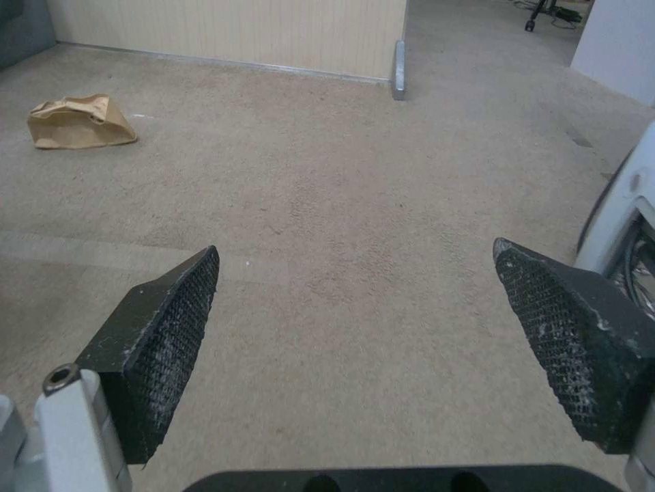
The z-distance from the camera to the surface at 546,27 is 227 cm.
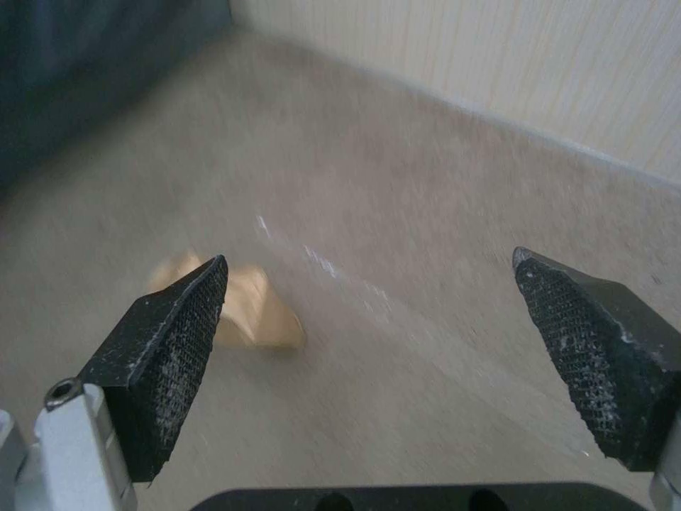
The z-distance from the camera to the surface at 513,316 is 50 cm.
